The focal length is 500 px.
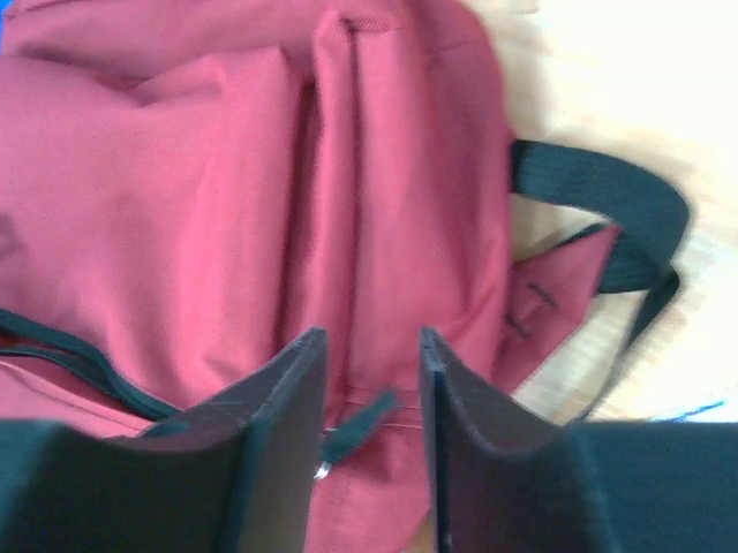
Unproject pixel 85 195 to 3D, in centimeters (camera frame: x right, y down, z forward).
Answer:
(-14.5, -4.2, 25.9)

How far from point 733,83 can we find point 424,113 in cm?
12.7

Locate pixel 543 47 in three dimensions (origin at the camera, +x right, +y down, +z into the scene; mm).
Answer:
(81, -106, 223)

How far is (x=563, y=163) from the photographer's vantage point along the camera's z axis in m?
0.20

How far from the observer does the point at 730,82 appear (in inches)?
7.51

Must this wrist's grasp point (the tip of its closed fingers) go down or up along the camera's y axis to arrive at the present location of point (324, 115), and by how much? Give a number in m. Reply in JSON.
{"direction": "up", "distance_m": 0.079}

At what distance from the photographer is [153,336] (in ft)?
0.76

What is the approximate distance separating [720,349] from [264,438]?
216 millimetres

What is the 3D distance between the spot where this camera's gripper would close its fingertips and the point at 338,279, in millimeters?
53

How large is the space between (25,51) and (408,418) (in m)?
0.30

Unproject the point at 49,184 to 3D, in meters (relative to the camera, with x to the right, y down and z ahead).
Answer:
(-0.171, -0.049, 0.270)

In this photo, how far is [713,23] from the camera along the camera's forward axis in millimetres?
190

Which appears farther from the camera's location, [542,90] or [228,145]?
[542,90]

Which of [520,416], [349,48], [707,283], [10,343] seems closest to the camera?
[520,416]

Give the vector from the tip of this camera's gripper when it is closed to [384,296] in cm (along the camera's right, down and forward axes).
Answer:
(0.5, -1.0, 5.3)

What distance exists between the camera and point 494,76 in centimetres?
21.9

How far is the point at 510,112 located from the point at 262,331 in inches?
6.10

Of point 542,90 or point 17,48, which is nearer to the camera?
point 542,90

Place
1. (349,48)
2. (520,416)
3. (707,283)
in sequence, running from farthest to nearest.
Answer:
(707,283)
(349,48)
(520,416)

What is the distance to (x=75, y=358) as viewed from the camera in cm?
25.6

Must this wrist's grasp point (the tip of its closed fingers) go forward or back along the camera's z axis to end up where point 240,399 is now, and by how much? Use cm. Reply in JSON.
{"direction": "back", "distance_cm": 5.9}

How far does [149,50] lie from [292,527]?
0.821 feet

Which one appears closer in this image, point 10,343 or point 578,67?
point 578,67

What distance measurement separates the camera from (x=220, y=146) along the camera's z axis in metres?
0.20

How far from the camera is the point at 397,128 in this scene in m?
0.18

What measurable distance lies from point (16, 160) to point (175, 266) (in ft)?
0.43

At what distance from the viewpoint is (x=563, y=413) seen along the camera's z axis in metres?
0.25
